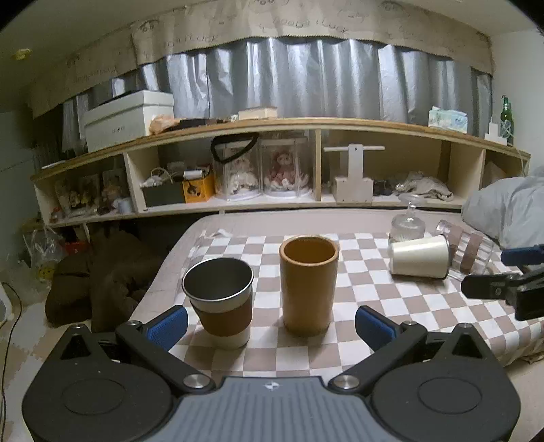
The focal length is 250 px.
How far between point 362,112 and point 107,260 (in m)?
1.178

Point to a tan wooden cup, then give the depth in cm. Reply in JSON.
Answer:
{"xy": [308, 285], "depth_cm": 28.6}

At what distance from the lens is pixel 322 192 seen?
93.0cm

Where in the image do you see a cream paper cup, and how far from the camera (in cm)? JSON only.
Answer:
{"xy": [419, 257], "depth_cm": 38.3}

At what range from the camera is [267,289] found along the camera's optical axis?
0.425m

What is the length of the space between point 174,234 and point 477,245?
100.1 cm

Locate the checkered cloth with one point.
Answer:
(374, 306)

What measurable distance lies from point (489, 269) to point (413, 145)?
77.3 cm

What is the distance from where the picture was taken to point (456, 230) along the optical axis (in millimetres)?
406

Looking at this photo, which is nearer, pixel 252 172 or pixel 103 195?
pixel 252 172

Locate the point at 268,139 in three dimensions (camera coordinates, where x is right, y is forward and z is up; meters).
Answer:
(-0.011, 0.838, 0.380)

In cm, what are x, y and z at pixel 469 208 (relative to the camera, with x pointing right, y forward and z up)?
(72.0, 71.3, 14.5)

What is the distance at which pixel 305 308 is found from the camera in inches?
12.04

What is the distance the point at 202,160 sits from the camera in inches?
41.98

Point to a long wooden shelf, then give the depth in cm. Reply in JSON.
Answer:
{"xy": [306, 163], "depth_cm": 86.9}

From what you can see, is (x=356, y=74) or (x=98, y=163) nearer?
(x=356, y=74)

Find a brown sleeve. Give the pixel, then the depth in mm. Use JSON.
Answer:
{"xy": [226, 322], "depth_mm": 282}

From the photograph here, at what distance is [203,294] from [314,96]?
101.2 centimetres

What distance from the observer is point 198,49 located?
853 mm

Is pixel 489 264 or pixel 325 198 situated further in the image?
pixel 325 198

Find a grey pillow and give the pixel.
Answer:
(507, 211)

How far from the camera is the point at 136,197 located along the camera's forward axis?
89.0cm

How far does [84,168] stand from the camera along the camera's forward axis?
3.533 feet
